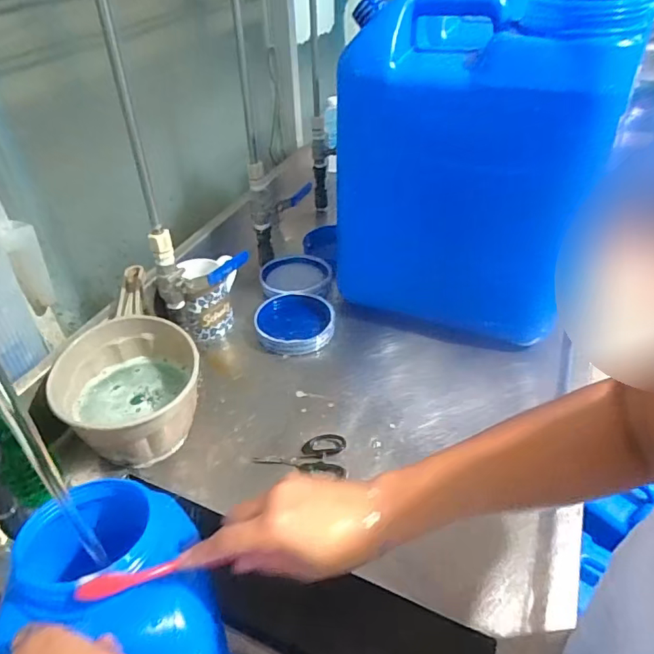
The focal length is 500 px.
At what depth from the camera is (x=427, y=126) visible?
58.4 centimetres

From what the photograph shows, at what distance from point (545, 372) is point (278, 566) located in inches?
19.45

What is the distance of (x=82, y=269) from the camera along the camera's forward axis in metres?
0.726

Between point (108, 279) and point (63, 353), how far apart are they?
20.5cm

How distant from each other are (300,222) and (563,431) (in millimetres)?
769

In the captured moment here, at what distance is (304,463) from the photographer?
591 mm

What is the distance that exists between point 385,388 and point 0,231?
51.5 cm

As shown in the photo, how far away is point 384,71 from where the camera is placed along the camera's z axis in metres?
0.583

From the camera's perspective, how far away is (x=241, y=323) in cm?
81.8

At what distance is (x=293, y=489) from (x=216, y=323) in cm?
43.7

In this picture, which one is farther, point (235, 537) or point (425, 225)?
point (425, 225)

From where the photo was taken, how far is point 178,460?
609 millimetres

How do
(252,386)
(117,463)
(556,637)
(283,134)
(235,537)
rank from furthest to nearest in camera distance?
1. (283,134)
2. (252,386)
3. (117,463)
4. (556,637)
5. (235,537)

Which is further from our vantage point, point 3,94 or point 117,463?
point 3,94

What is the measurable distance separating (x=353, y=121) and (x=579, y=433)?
16.06 inches

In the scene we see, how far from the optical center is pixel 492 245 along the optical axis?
64.2 cm

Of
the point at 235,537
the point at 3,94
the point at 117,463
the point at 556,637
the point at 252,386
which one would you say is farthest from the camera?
the point at 3,94

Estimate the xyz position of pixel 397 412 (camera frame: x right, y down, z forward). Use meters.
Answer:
(0.090, 0.110, 0.659)

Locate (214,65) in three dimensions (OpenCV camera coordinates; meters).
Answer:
(-0.262, -0.607, 1.149)

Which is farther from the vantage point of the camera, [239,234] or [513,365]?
[239,234]

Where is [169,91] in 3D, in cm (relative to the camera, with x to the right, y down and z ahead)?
(-34.5, -51.4, 107.4)

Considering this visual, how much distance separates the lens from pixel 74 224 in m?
0.694

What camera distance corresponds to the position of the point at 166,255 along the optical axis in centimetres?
62.3
